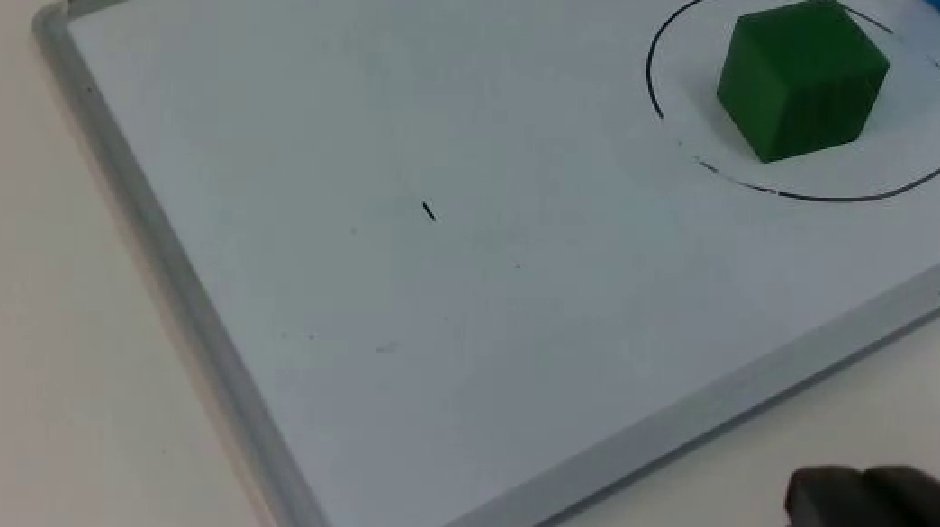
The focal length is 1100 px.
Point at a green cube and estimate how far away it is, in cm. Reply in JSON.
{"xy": [805, 72], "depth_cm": 48.4}
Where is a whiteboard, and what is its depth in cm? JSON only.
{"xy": [478, 250], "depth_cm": 49.3}
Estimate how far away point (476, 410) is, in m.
0.440
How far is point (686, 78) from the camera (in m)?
0.560
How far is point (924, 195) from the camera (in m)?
0.505
